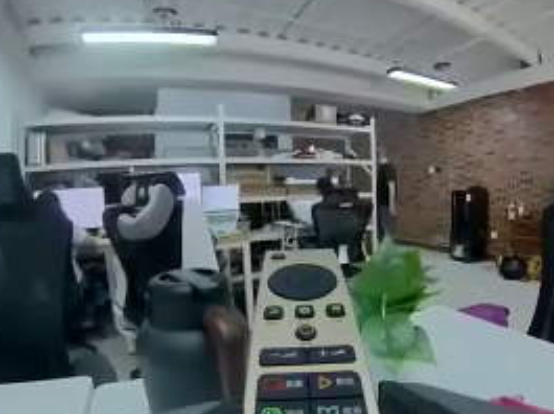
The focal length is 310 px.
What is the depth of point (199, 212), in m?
1.52
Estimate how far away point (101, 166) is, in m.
2.59
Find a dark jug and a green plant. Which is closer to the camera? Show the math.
Dark jug: pixel (185, 343), depth ≈ 30.2 cm
Green plant: pixel (394, 297), depth ≈ 39.8 cm
Compare the depths: 30.2 < 39.8
Answer: dark jug
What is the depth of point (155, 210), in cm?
136.8
